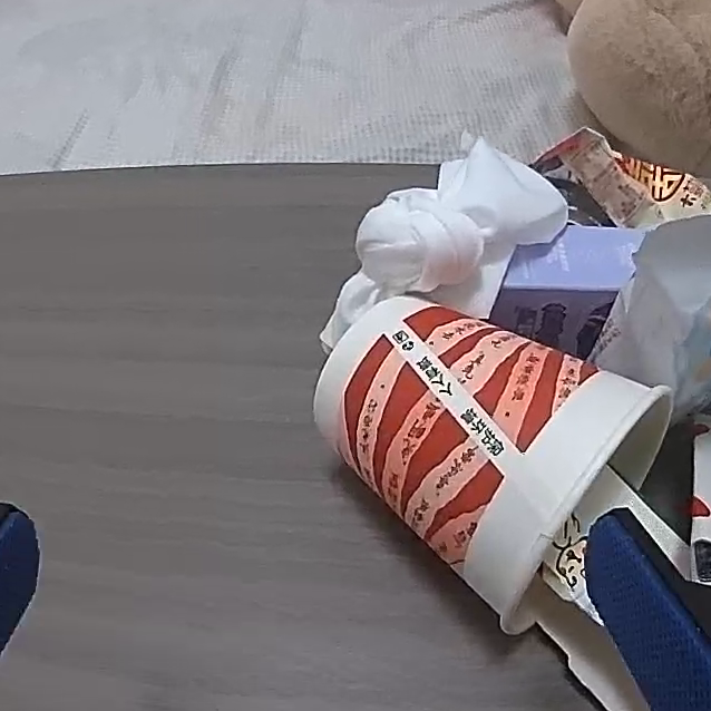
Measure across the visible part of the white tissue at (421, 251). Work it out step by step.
Real size ≈ 4.6 cm
Opposite edges: (372, 209), (490, 310)
Apparent size = √((490 - 372)² + (310 - 209)²) = 155 px
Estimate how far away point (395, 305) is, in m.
0.19
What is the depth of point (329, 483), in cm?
21.1
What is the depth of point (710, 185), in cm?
30.2
